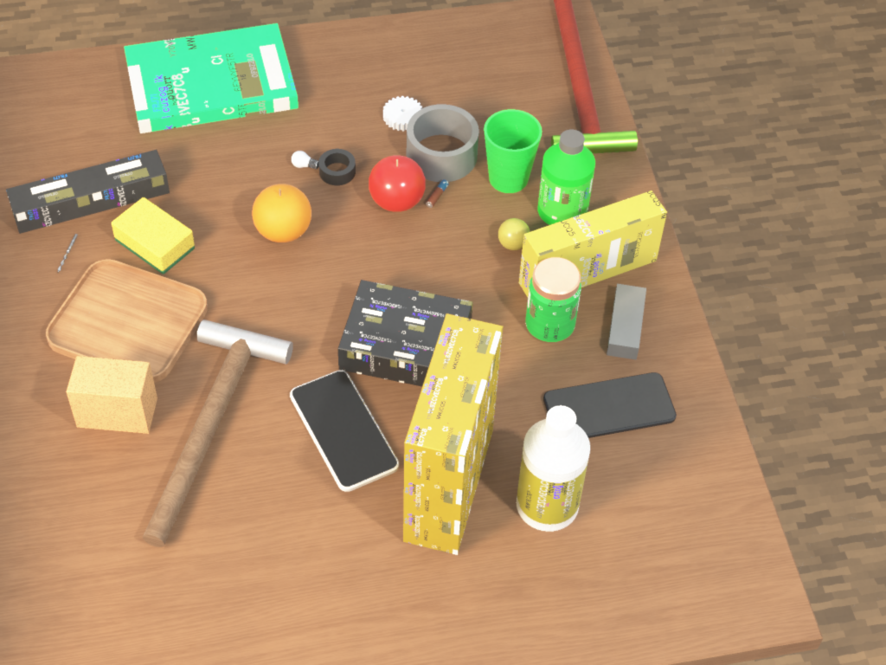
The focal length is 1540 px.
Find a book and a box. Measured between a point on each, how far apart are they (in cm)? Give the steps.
Book: at (210, 78), depth ≈ 205.5 cm
Box: at (394, 332), depth ≈ 178.6 cm
Difference across the image ≈ 42.5 cm
Depth difference = 205.5 − 178.6 = 26.9 cm
Total distance = √(difference across the image² + depth difference²) = √(42.5² + 26.9²) = 50.3 cm
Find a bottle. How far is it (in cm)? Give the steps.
Pixel: (566, 178)
Opposite edges: (542, 174), (592, 181)
Size in pixels = √((592 − 542)² + (181 − 174)²) = 50 px
Real size ≈ 6.1 cm
Distance from the camera = focal length × real size ÷ size in pixels = 1540 × 6.1 ÷ 50 = 187.9 cm
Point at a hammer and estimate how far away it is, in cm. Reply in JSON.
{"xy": [585, 90], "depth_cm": 205.6}
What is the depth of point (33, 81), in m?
2.074
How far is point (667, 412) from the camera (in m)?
1.772
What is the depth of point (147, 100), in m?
2.027
